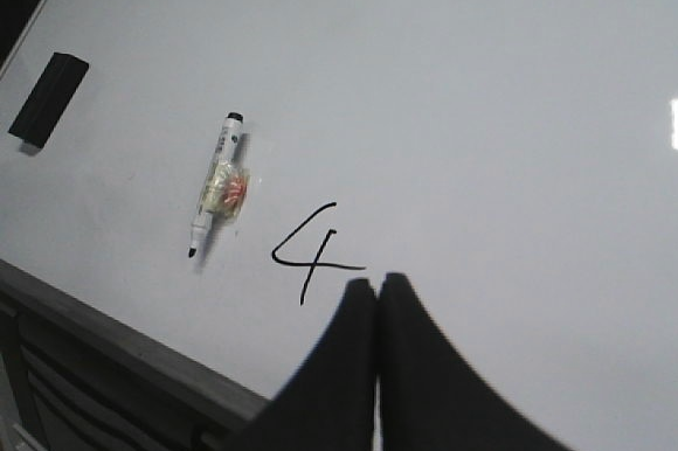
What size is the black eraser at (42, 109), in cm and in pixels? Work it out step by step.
Actual span ≈ 14.1 cm
Edges: (20, 149), (73, 56)
Span in pixels = √((73 − 20)² + (149 − 56)²) = 107 px
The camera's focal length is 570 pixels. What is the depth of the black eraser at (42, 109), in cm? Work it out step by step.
Depth = focal length × actual span ÷ span in pixels = 570 × 14.1 ÷ 107 = 75.1 cm
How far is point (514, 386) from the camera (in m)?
0.317
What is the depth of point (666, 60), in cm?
34.5
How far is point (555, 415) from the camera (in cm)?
30.0
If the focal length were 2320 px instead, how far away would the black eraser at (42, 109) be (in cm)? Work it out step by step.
Depth = focal length × actual span ÷ span in pixels = 2320 × 14.1 ÷ 107 = 305.7 cm
